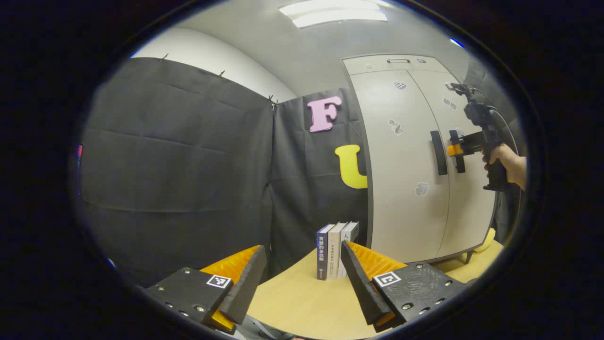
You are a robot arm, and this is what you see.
I want to know how far the spot at pixel column 320, row 160 is from the camera. A rough figure will do. Tell me briefly.
Answer: The camera sees the spot at pixel column 320, row 160 at a depth of 108 cm.
I want to know how far the spot at pixel column 348, row 108 is from the camera. A rough figure will do. Tell me briefly.
Answer: The camera sees the spot at pixel column 348, row 108 at a depth of 104 cm.
I want to know how far the spot at pixel column 314, row 223 is from the camera. A rough figure will do. Tell me briefly.
Answer: The camera sees the spot at pixel column 314, row 223 at a depth of 105 cm.
I want to know how far the spot at pixel column 379, row 114 is from the camera. A rough figure will do. Tell me briefly.
Answer: The camera sees the spot at pixel column 379, row 114 at a depth of 43 cm.
I want to know how far the spot at pixel column 286, row 264 is from the camera. A rough figure will do. Tell me briefly.
Answer: The camera sees the spot at pixel column 286, row 264 at a depth of 109 cm.
I want to know how far the spot at pixel column 222, row 243 is from the camera. A rough figure will do. Tell me briefly.
Answer: The camera sees the spot at pixel column 222, row 243 at a depth of 69 cm.
